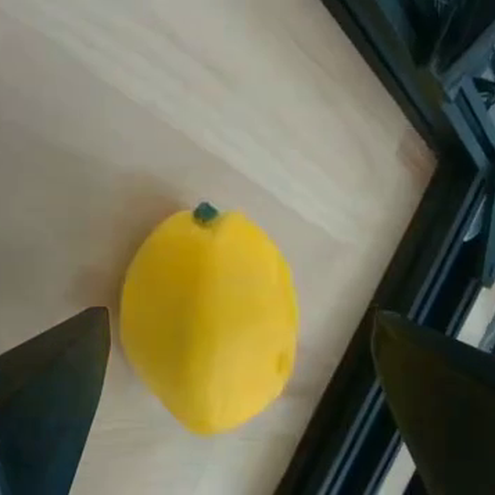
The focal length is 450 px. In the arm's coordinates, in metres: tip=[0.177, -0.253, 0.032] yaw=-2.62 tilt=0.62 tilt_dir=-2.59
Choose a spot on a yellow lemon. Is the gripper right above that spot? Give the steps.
Yellow lemon: pixel (208, 296)
Spot straight below the gripper: (235, 316)
Offset right in the picture ~ -0.007 m
Offset up in the picture ~ 0.006 m
Picture right, in the arm's axes = (cos(yaw), sin(yaw)) = (cos(-2.62), sin(-2.62)) = (-0.867, -0.498)
Picture up, in the arm's axes = (-sin(yaw), cos(yaw)) = (0.498, -0.867)
Move = offset right * picture right + offset up * picture up = -0.007 * (-0.867, -0.498) + 0.006 * (0.498, -0.867) = (0.009, -0.002) m
Target = tip + move = (0.177, -0.253) + (0.009, -0.002) = (0.186, -0.255) m
Distance to move = sqrt(0.009**2 + (-0.002)**2) = 0.009 m
Lined up (within 0.02 m)? 0.009 < 0.02, so yes
